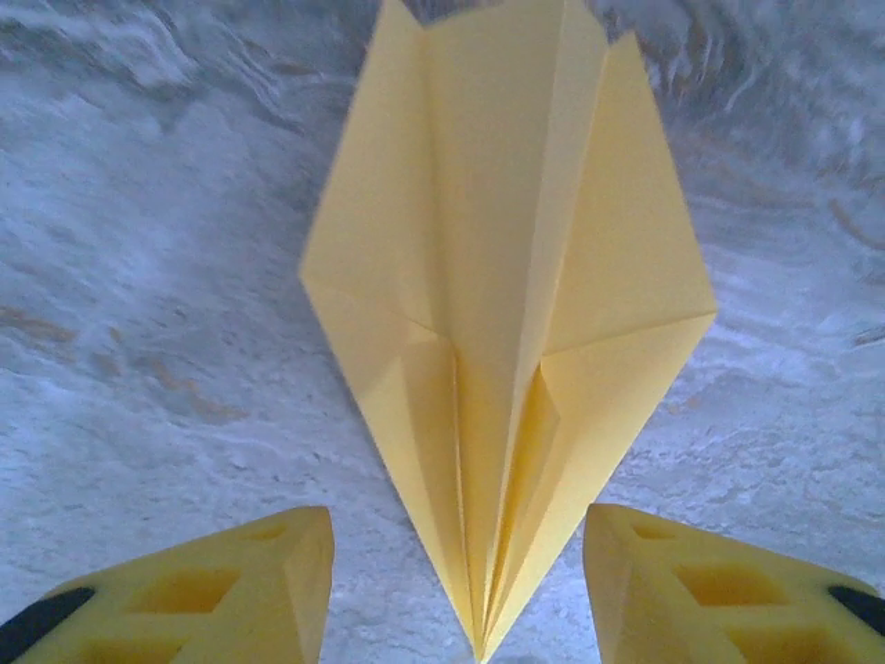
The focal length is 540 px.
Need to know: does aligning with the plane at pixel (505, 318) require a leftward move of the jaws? No.
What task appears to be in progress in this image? Folding or handling a paper plane
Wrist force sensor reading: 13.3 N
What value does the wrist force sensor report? 13.3 N
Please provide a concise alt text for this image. A yellow paper plane lies on a grey, marble-patterned surface near two yellow gripper fingers.
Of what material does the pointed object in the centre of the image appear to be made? Yellow paper
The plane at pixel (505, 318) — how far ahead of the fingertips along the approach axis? 7.0cm.
